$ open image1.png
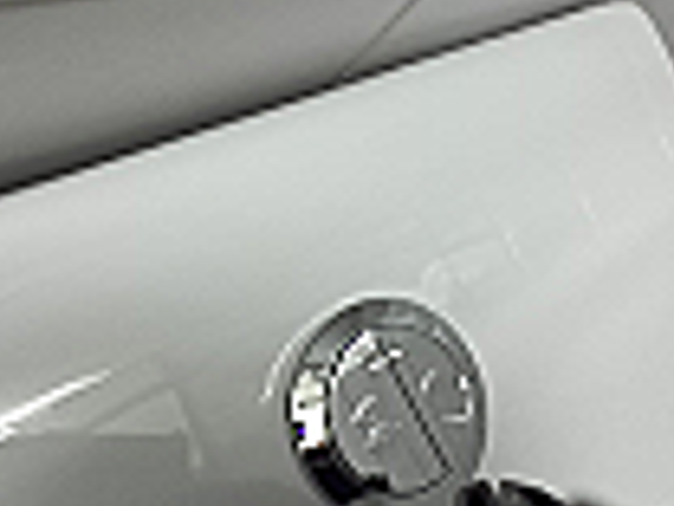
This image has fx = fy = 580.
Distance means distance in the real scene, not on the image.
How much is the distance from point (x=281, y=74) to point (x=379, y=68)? approximately 5 cm
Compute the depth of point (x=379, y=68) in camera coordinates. approximately 22 cm
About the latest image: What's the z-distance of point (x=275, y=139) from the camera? approximately 17 cm
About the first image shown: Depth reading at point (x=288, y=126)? approximately 18 cm
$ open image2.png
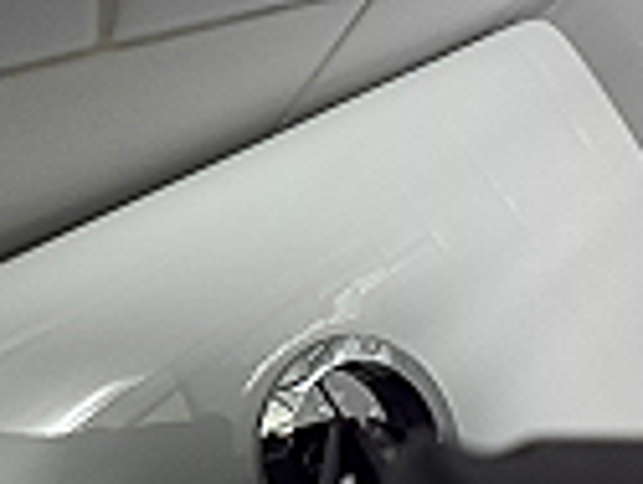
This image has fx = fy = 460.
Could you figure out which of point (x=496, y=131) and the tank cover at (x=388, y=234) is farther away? point (x=496, y=131)
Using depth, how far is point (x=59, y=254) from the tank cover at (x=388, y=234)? approximately 10 cm
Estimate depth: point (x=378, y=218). approximately 16 cm
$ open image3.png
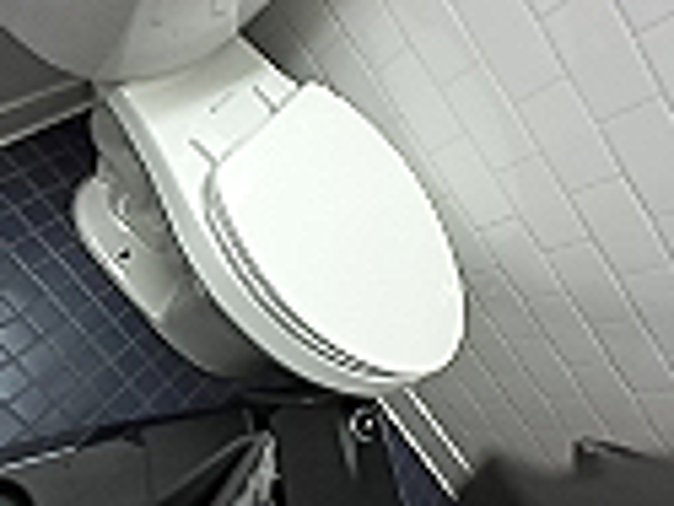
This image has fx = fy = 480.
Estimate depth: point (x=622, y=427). approximately 88 cm
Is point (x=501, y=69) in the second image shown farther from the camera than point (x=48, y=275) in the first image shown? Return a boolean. true
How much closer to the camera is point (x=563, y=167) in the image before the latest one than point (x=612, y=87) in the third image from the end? 3 cm
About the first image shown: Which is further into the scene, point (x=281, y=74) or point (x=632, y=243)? point (x=632, y=243)
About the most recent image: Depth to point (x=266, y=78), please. approximately 70 cm
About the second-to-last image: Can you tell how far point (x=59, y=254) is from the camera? approximately 11 cm
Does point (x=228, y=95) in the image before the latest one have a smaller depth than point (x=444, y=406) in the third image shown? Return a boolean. true
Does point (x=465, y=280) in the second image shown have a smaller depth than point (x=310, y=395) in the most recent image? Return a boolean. true
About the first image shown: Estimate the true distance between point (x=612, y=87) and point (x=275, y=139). approximately 16 cm
